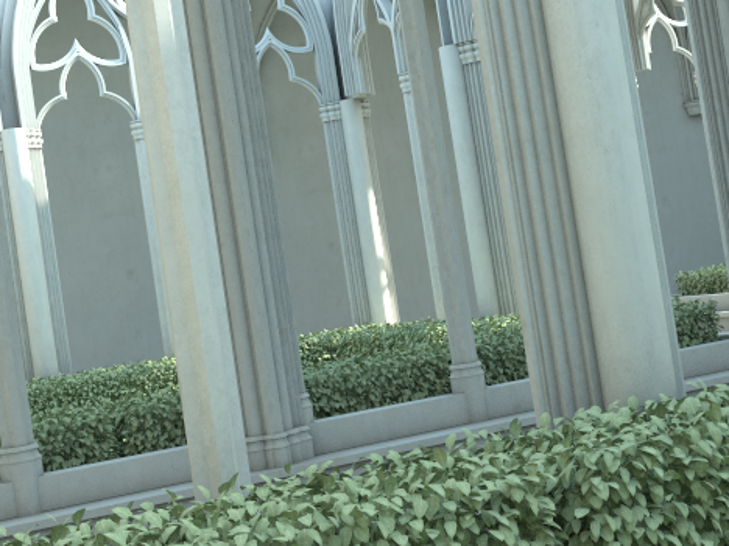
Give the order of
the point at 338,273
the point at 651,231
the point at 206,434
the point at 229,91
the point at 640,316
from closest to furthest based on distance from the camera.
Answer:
the point at 206,434 → the point at 640,316 → the point at 651,231 → the point at 229,91 → the point at 338,273

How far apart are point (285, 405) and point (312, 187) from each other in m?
14.2

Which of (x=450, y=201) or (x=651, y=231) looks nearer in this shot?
(x=651, y=231)

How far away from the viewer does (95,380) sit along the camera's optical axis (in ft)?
55.1

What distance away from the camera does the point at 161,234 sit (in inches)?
195

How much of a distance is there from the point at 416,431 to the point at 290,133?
13915mm

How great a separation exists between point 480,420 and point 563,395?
5.00 m

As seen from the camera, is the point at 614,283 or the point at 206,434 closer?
the point at 206,434

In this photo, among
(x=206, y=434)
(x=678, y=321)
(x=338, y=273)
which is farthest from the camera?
(x=338, y=273)

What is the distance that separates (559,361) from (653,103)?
21.9 m

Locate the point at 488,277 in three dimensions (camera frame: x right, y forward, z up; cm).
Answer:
(141, 1571, -5)

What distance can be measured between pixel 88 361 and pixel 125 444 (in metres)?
12.4

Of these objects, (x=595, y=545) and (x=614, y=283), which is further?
(x=614, y=283)

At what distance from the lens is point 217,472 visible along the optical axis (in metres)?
4.91

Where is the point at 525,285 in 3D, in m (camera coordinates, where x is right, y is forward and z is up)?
(0.64, 5.49, -0.05)

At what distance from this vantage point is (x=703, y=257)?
26738mm

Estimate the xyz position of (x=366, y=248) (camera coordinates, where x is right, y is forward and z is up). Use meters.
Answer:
(0.04, 19.17, 0.35)

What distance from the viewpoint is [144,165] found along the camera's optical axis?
1827 cm

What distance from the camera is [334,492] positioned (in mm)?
4449

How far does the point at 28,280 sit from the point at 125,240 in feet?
16.7

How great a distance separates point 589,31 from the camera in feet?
17.4

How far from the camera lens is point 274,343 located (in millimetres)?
9726

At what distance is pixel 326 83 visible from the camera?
19309 millimetres
